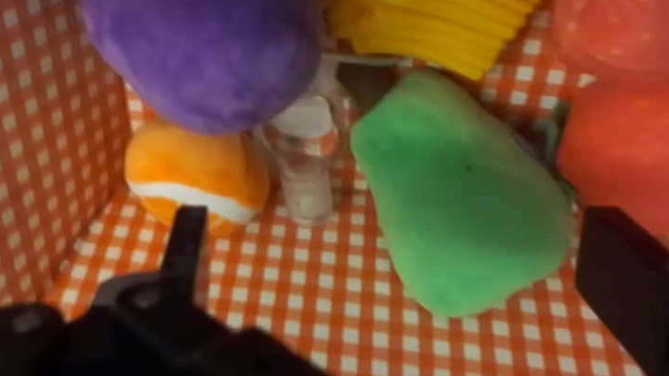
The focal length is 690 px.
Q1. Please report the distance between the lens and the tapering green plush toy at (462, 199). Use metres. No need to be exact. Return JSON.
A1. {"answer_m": 0.22}

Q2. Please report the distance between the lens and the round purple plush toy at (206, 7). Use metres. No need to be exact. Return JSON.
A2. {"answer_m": 0.17}

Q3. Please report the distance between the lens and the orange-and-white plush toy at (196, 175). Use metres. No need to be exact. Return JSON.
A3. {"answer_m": 0.25}

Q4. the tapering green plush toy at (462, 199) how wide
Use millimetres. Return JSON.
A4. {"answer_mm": 78}

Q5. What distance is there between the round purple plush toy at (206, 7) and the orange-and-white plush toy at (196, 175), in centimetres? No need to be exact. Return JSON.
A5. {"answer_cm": 9}

